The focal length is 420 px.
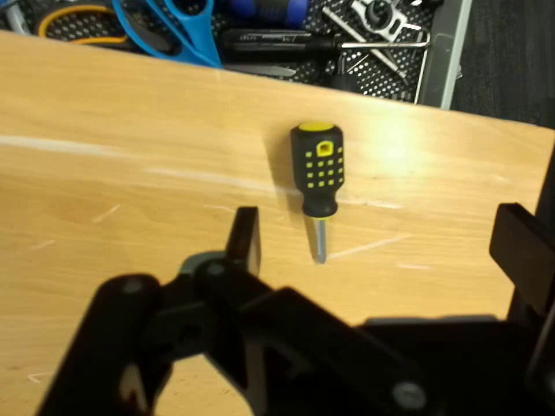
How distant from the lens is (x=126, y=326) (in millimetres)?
91

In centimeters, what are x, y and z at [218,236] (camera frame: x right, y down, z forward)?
(-3.8, 1.8, 28.4)

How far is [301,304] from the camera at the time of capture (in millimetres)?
88

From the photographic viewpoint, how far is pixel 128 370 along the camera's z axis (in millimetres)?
81

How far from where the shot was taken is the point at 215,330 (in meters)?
0.108

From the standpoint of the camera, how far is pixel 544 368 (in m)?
0.066

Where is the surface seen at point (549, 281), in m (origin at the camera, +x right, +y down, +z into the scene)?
(0.075, 0.020, 0.110)

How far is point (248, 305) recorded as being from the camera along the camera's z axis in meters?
0.093

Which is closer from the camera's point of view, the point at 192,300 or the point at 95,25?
the point at 192,300

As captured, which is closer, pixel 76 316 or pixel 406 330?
pixel 406 330

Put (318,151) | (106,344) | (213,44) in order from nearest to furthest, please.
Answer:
(106,344)
(318,151)
(213,44)

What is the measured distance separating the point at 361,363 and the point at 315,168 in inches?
7.54

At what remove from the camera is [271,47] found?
38.4 centimetres

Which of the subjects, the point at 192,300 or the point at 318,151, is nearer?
the point at 192,300

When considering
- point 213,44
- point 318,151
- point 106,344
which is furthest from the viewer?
point 213,44

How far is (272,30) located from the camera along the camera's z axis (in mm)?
381

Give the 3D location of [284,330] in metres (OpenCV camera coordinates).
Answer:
(0.001, 0.024, 0.082)

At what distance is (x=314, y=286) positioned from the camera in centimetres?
29.5

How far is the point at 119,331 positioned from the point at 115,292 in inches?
0.57

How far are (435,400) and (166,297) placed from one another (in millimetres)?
68

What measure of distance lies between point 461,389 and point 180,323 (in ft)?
0.206

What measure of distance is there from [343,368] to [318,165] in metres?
0.193
